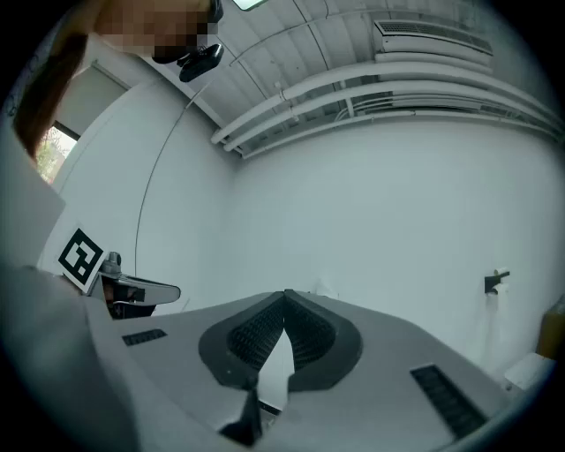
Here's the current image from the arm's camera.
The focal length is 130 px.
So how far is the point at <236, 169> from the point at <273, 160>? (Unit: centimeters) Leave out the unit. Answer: 58.1
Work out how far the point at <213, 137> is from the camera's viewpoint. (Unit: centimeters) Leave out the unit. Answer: 119.7
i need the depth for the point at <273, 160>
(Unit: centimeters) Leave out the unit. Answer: 133.3
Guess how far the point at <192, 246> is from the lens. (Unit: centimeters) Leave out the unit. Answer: 103.9
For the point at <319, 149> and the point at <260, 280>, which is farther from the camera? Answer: point at <319, 149>
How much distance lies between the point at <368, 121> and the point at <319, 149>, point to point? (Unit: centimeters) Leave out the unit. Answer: 58.2
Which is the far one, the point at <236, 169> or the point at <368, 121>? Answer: point at <236, 169>
